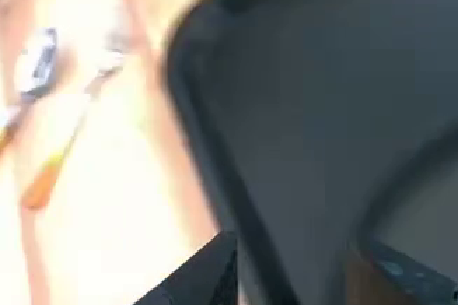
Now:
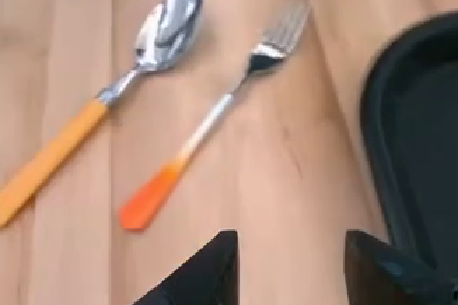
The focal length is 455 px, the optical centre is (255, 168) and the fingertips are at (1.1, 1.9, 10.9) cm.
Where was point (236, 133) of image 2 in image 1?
[95, 122]
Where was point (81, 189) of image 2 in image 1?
out of view
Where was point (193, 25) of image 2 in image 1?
[52, 55]
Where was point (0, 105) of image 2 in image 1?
out of view
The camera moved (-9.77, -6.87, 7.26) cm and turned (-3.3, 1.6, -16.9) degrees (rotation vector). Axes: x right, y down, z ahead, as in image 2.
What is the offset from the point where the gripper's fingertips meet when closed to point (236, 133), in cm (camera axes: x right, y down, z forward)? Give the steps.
In image 1: (95, 122)
Lens distortion: small
With the camera's turn undone = (95, 122) rotated by (3.3, -1.6, 16.9) degrees = (104, 48)
Parallax in x = 104 - 236 = -132 px
Pixels from centre = 104 - 255 = -151 px
Depth = (focal length × move right - pixels from centre × move ahead) / parallax = (455 × (-9.77) - (-151) × 7.26) / (-132) = (-4445.35 - (-1096.26)) / (-132) = -3349.09 / (-132) = 25.4 cm
Right of the camera = (x - centre x) × depth / focal length = (236 - 255) × 25.4 / 455 = -1.1 cm
Down from the camera = (y - centre y) × depth / focal length = (133 - 168) × 25.4 / 455 = -2.0 cm
Offset = (right, down, depth) - fingertips = (-1.1, -2.0, 25.4) - (1.1, 1.9, 10.9) = (-2.2, -3.9, 14.5) cm
Would the fingertips close on that exact spot? no
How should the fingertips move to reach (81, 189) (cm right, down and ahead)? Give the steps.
In image 1: out of view, so can't triangulate
Estimated depth ≈ 25.4 cm
Right of the camera = (x - centre x) × depth / focal length = (81 - 255) × 25.4 / 455 = -9.7 cm
Down from the camera = (y - centre y) × depth / focal length = (189 - 168) × 25.4 / 455 = 1.2 cm
Offset = (right, down, depth) - fingertips = (-9.7, 1.2, 25.4) - (1.1, 1.9, 10.9) = (-10.8, -0.7, 14.5) cm
Would the fingertips close on that exact spot? no
